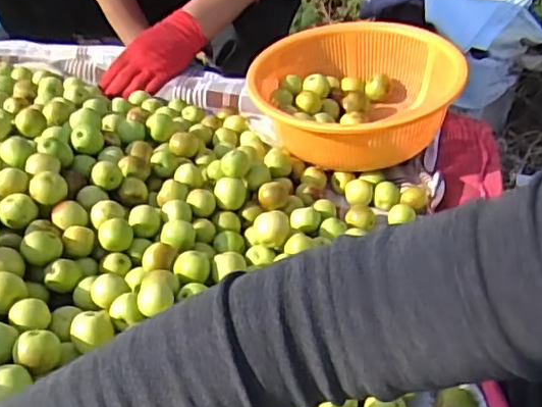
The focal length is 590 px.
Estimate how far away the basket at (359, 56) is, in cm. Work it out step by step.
Opposite edges: (246, 80), (467, 80)
Real span ≈ 28.7 cm
Apparent span = 467 - 246 = 221 px
Depth = focal length * real span / apparent span = 590 * 28.7 / 221 = 76.6 cm
